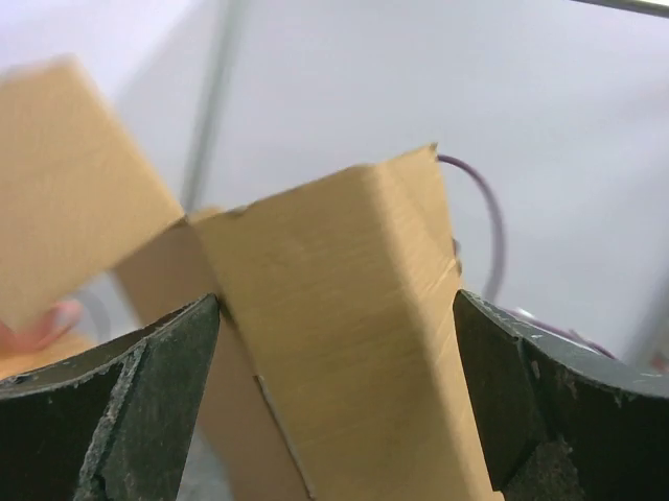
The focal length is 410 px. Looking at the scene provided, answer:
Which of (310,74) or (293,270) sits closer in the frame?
(293,270)

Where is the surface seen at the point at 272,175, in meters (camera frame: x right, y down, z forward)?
(-0.156, -0.175, 0.940)

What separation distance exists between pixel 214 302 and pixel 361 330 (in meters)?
0.053

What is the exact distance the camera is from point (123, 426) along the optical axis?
84 mm

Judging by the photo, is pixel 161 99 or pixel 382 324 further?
pixel 161 99

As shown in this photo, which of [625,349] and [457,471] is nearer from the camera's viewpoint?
[457,471]

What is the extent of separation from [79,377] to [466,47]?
0.854 metres

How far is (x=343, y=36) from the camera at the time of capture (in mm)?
838

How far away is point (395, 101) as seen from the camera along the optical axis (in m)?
0.825

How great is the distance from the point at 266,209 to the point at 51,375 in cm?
8.1

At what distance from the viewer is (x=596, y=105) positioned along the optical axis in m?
0.716

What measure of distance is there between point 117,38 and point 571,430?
0.853 meters

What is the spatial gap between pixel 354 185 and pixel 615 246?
2.548 feet

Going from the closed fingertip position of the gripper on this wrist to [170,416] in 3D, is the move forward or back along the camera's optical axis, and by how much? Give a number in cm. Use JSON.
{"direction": "back", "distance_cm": 4.2}

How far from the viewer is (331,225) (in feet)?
0.472

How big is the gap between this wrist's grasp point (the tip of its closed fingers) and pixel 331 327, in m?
0.009

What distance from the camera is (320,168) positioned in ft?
2.954

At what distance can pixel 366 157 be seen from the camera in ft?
2.831

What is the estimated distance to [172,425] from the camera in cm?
10.9

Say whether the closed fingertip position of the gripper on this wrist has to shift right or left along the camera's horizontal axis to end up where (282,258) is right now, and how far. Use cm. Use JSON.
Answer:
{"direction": "left", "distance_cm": 1.9}

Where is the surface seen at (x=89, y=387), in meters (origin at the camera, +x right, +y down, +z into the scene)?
(-0.045, 0.025, 0.073)

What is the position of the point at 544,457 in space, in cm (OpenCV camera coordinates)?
(4.3, 4.3, 8.5)

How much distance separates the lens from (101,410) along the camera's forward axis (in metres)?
0.076

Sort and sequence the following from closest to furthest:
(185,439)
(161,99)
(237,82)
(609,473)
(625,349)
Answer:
(609,473) → (185,439) → (625,349) → (161,99) → (237,82)

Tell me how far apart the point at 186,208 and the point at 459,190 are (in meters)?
0.651

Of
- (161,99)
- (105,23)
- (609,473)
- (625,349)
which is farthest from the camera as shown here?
(161,99)

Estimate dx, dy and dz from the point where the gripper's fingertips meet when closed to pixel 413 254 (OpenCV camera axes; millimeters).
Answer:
(29, -18, 5)
